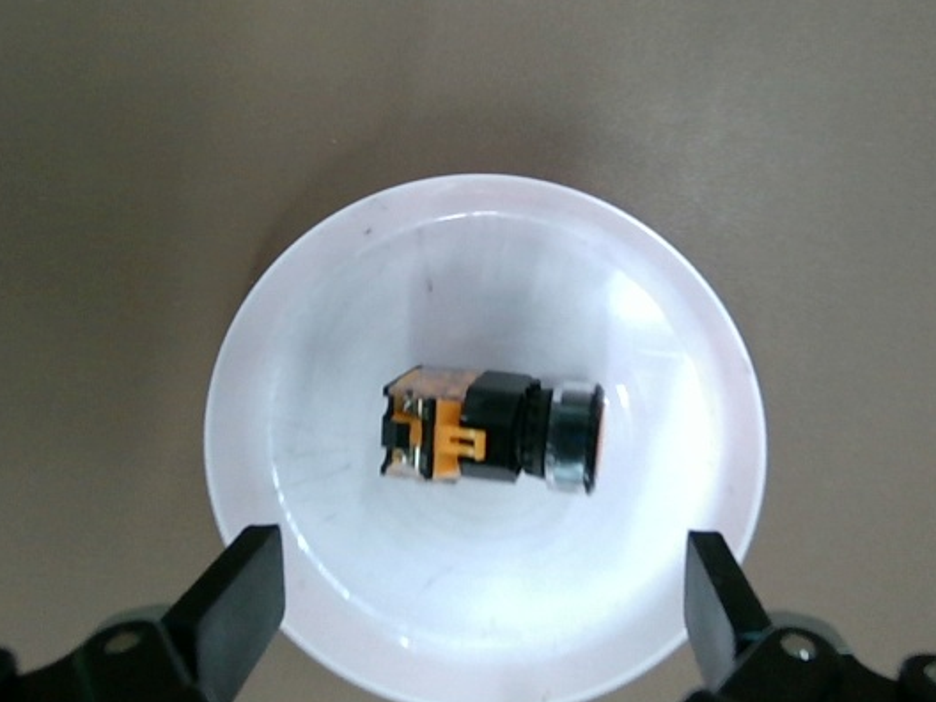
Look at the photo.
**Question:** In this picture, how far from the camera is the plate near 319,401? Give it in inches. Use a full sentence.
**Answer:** The z-distance from the camera to the plate near 319,401 is 9.4 inches.

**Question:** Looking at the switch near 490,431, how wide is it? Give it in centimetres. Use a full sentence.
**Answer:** A grasp on the switch near 490,431 requires a jaw opening of about 3.5 centimetres.

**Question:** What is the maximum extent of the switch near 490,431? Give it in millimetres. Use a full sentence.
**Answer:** The estimated length of the switch near 490,431 is 66 millimetres.

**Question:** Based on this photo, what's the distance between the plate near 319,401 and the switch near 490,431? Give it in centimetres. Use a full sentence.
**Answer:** The 3D distance between the plate near 319,401 and the switch near 490,431 comes to 7.1 centimetres.

